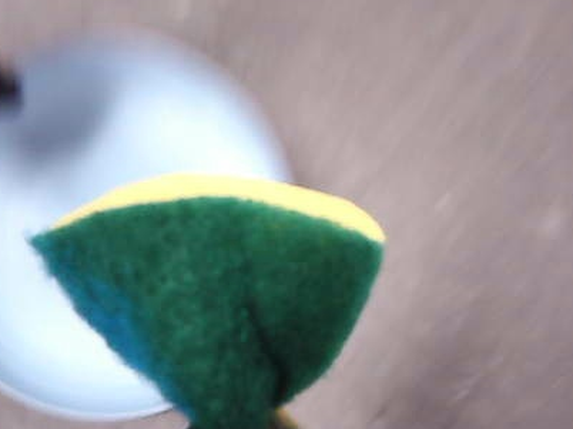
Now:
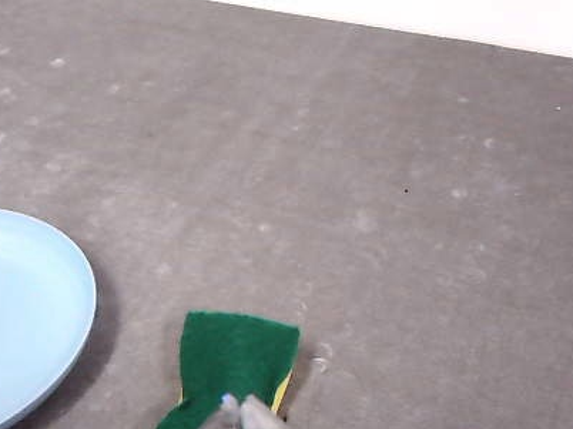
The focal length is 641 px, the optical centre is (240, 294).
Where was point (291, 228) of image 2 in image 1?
[473, 210]
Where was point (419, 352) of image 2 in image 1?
[568, 398]
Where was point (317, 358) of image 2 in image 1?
[463, 377]
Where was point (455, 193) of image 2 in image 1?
out of view
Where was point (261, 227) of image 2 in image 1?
[441, 200]
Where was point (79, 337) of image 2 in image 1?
hidden
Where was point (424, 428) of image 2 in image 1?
out of view
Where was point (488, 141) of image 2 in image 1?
out of view
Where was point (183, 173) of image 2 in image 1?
[372, 105]
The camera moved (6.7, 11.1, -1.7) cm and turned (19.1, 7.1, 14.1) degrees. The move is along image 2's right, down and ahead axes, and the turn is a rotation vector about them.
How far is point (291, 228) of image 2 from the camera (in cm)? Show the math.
Match in image 1: (473, 210)
Lens distortion: small
Without the rotation = (473, 210) rotated by (-19.1, -7.1, -14.1) degrees = (386, 380)
Shift in y = 380 − 228 = 152 px
Pixels from centre = 380 − 294 = 86 px
Depth = (focal length × move down − pixels from centre × move ahead) ÷ shift = (641 × 11.1 − 86 × (-1.7)) ÷ 152 = (7115.1 − (-146.2)) ÷ 152 = 7261.3 ÷ 152 = 47.8 cm
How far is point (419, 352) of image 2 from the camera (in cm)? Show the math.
Match in image 1: (568, 398)
Lens distortion: small
Without the rotation = (568, 398) rotated by (-19.1, -7.1, -14.1) degrees = (541, 542)
Shift in y = 542 − 352 = 190 px
Pixels from centre = 542 − 294 = 248 px
Depth = (focal length × move down − pixels from centre × move ahead) ÷ shift = (641 × 11.1 − 248 × (-1.7)) ÷ 190 = (7115.1 − (-421.6)) ÷ 190 = 7536.7 ÷ 190 = 39.7 cm
